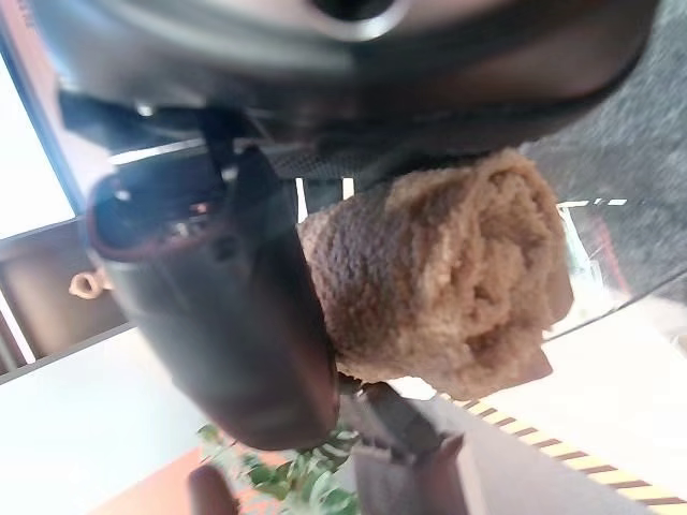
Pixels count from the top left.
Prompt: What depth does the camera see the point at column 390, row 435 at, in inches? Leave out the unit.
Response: 6.3

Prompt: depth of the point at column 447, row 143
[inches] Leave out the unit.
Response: 2.4

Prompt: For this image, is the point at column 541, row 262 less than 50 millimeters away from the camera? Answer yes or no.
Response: No

